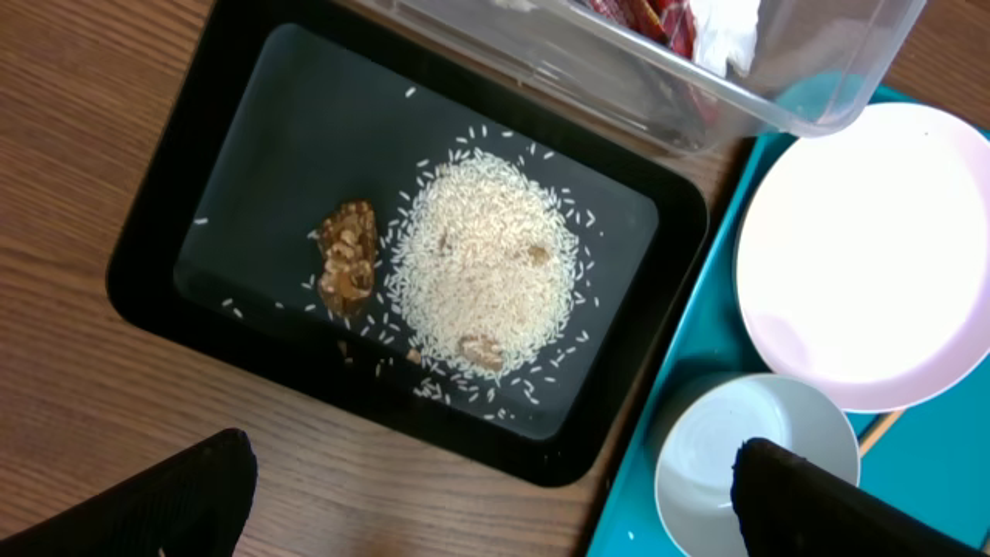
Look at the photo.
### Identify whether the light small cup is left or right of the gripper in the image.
right

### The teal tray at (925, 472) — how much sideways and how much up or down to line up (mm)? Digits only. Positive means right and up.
[296, -198]

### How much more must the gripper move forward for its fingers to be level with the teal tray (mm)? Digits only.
179

